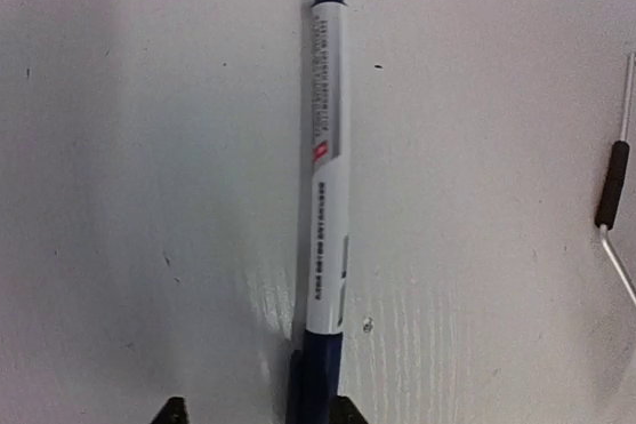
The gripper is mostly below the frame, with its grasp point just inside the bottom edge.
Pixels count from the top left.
Suppose you drive the end effector forward by 6 centimetres. Would you still come up short of the marker?

no

how to center the jaws on the marker? left or right, up or down, how much
(in centimeters) Round it. Don't use digits.

right by two centimetres / up by four centimetres

